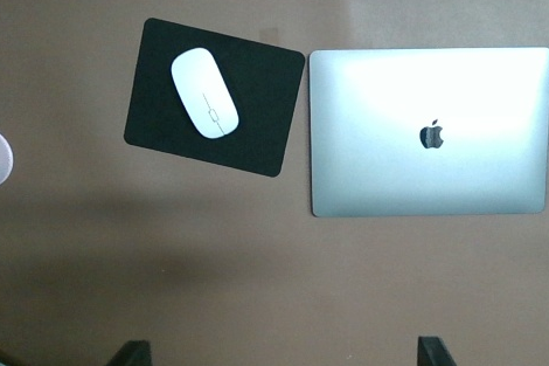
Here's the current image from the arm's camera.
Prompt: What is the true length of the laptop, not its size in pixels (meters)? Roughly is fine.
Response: 0.30

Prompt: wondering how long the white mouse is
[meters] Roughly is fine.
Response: 0.11

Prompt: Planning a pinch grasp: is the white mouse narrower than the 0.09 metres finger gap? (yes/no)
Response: Yes

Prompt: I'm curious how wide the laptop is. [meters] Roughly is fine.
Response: 0.21

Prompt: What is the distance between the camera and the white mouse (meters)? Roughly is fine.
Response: 0.56

